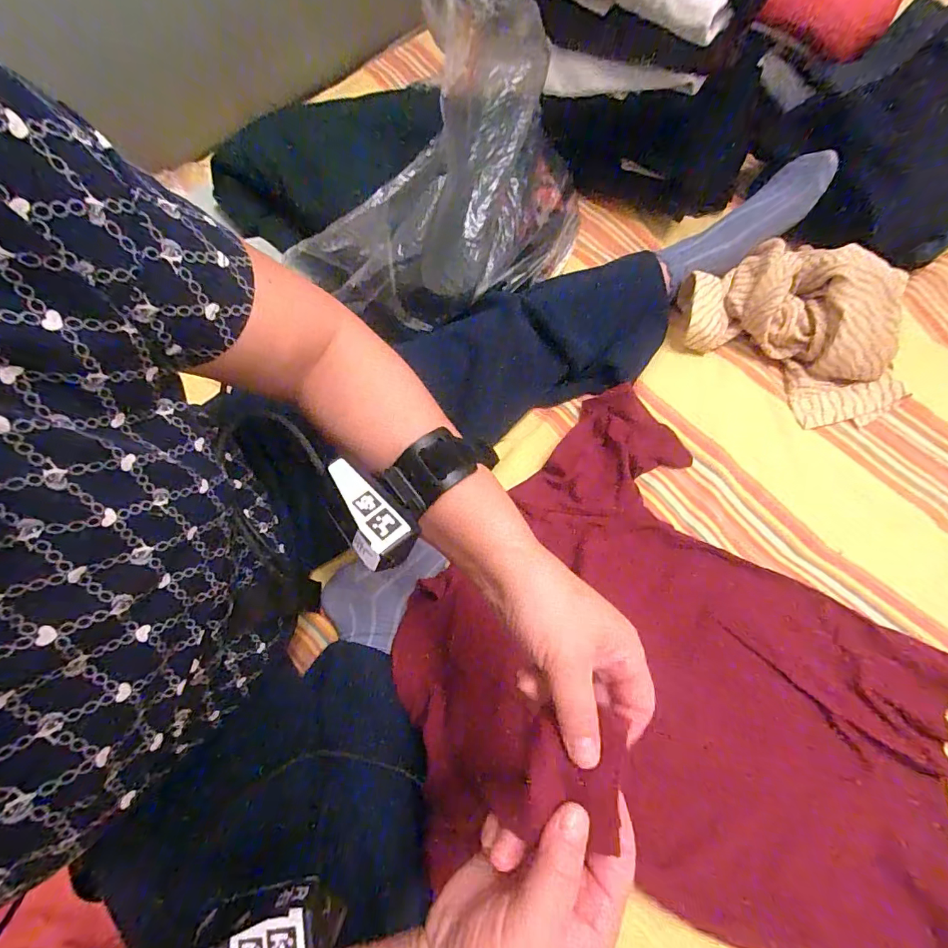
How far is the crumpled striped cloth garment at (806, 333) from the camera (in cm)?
54.0
